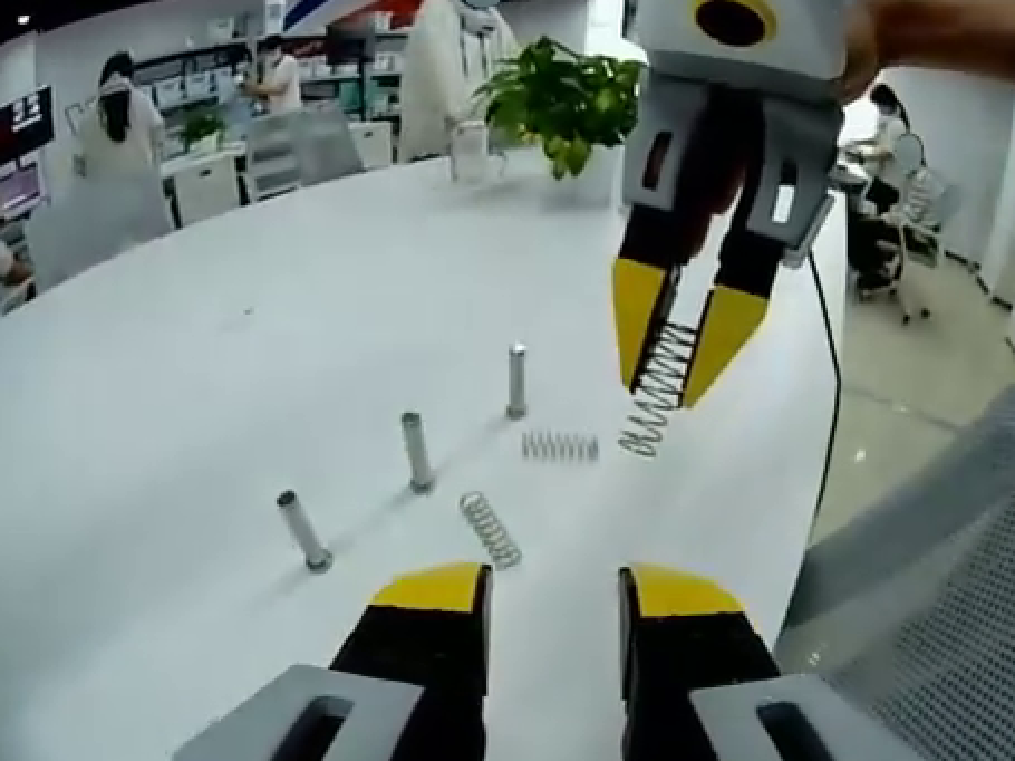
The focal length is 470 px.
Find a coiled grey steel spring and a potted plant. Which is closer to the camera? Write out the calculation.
Coiled grey steel spring: pixel (538, 442), depth ≈ 33.1 cm
Potted plant: pixel (558, 97), depth ≈ 75.7 cm
Depths: 33.1 < 75.7
Closer: coiled grey steel spring
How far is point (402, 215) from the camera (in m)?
0.81
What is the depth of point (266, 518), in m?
0.24
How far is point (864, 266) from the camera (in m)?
2.82
